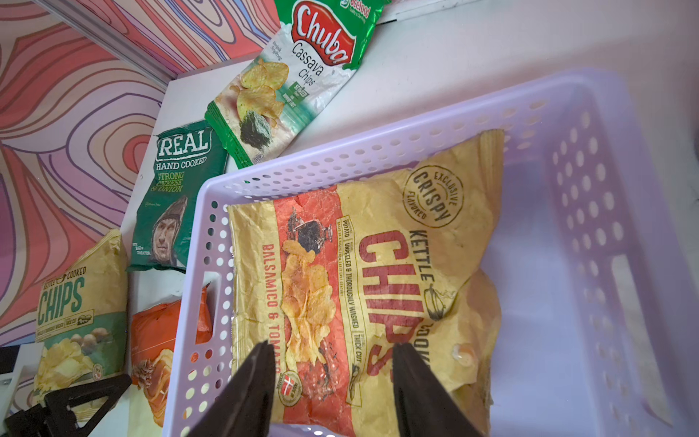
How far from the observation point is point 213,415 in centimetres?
6.2

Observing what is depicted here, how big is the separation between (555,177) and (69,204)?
793 millimetres

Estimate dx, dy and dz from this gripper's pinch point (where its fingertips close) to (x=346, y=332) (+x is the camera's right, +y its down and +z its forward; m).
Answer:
(0.006, 0.048, 0.132)

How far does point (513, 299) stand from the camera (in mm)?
191

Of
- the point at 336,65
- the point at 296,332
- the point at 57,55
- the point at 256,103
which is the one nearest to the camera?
the point at 296,332

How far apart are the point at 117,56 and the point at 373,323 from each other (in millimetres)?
730

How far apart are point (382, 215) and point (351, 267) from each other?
0.192ft

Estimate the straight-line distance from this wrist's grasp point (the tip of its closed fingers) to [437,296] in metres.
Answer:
0.098

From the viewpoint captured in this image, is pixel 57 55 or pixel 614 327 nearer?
pixel 614 327

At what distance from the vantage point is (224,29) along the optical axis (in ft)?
1.450

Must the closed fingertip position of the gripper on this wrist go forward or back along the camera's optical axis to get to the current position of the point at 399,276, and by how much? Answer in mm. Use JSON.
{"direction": "forward", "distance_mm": 102}

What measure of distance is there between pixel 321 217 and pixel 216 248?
126 mm

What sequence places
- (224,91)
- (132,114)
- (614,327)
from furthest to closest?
(132,114) > (224,91) > (614,327)

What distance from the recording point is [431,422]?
6.0 centimetres

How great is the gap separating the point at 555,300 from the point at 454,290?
0.289 ft

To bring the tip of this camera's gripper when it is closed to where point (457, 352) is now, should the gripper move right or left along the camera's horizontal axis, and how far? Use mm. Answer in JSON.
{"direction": "right", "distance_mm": 69}

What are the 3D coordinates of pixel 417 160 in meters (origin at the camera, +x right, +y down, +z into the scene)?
(0.070, -0.048, 0.218)

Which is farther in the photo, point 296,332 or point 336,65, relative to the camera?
point 336,65

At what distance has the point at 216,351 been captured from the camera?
0.265 metres

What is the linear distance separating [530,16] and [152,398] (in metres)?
0.615

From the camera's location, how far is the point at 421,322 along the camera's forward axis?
0.178 meters

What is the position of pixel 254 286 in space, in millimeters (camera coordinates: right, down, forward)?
(-97, 73, 281)

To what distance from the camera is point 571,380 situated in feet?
0.549

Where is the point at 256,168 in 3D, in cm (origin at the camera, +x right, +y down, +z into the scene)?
(-8.1, -4.6, 24.3)

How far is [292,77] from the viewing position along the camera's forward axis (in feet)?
1.197

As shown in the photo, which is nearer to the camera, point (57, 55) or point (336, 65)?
point (336, 65)

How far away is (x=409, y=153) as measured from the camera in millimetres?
209
